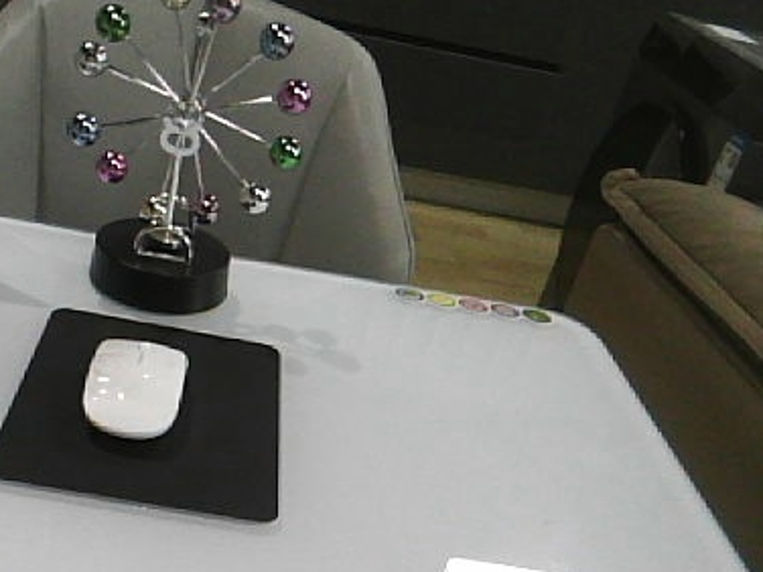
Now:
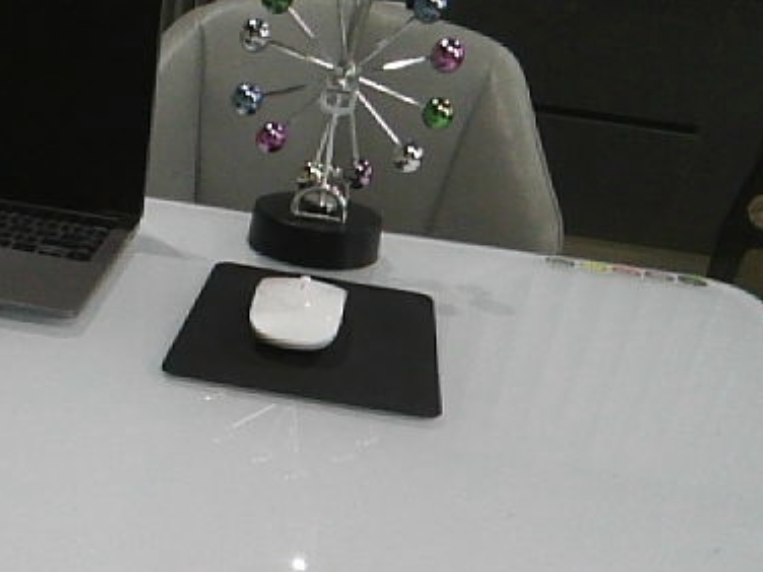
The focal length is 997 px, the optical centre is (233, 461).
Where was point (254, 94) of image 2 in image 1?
[91, 124]
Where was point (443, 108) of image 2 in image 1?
[291, 148]
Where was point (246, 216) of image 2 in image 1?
[90, 239]
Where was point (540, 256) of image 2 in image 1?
[391, 287]
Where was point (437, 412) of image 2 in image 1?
[274, 514]
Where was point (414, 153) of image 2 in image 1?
[262, 194]
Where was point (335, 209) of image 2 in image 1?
[181, 247]
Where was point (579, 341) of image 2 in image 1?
[422, 404]
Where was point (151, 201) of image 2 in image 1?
out of view
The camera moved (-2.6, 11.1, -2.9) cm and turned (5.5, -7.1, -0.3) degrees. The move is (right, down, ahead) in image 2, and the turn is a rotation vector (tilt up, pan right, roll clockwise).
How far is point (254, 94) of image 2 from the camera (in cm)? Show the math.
In image 1: (91, 124)
Lens distortion: small
Corrected for the turn = (91, 124) rotated by (-5.5, 7.1, 0.3) degrees = (219, 230)
Shift in y = 230 − 94 = 136 px
Pixels from centre = 230 − 461 = -231 px
Depth = (focal length × move down − pixels from centre × move ahead) ÷ shift = (997 × 11.1 − (-231) × (-2.9)) ÷ 136 = (11066.7 − 669.9) ÷ 136 = 10396.8 ÷ 136 = 76.4 cm
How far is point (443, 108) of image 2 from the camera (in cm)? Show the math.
In image 1: (291, 148)
Lens distortion: small
Corrected for the turn = (291, 148) rotated by (-5.5, 7.1, 0.3) degrees = (415, 247)
Shift in y = 247 − 108 = 139 px
Pixels from centre = 247 − 461 = -214 px
Depth = (focal length × move down − pixels from centre × move ahead) ÷ shift = (997 × 11.1 − (-214) × (-2.9)) ÷ 139 = (11066.7 − 620.6) ÷ 139 = 10446.1 ÷ 139 = 75.2 cm
